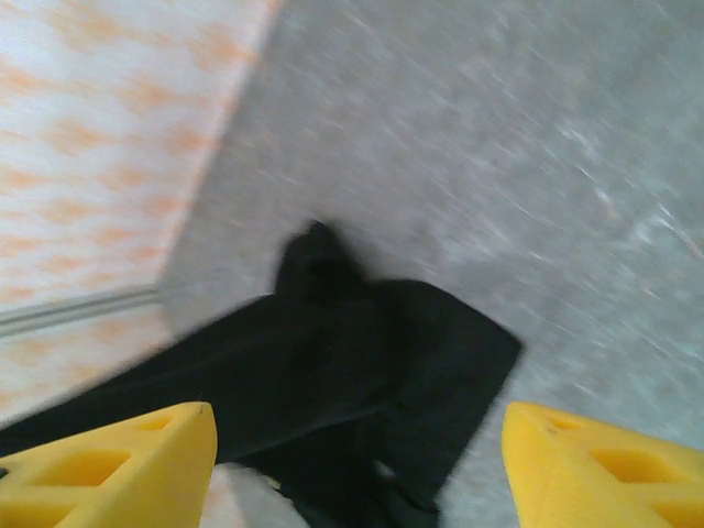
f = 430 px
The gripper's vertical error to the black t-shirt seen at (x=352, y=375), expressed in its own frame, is 14.3cm down.
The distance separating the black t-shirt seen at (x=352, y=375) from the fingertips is 23.0cm.
